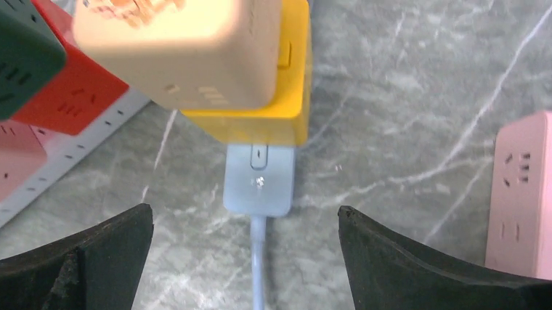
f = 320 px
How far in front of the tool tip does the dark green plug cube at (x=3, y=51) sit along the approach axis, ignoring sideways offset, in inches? 2 inches.
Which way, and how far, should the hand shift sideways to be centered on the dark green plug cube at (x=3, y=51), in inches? Left 4 inches.
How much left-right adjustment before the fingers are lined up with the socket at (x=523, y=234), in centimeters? Right 14 centimeters.
